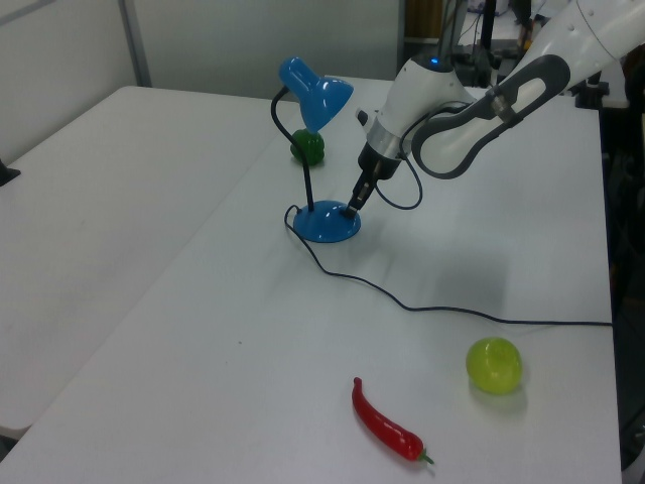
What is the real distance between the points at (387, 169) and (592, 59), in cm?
38.3
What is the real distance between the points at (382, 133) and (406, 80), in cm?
10.4
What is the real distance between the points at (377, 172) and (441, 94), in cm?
18.7
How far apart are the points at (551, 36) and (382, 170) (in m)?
0.36
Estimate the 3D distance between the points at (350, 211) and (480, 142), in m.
0.35
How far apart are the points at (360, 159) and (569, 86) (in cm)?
38.6
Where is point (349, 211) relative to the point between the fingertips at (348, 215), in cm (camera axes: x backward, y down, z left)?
2.3, -0.7, -0.1
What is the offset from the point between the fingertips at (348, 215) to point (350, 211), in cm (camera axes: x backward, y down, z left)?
2.4, -0.7, -0.3
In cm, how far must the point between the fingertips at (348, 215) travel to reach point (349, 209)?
2.8
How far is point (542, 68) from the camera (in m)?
0.86
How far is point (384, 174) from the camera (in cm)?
112.5
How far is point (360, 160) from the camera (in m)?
1.13
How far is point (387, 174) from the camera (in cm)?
112.7
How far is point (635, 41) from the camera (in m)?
0.85
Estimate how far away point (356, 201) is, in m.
1.15
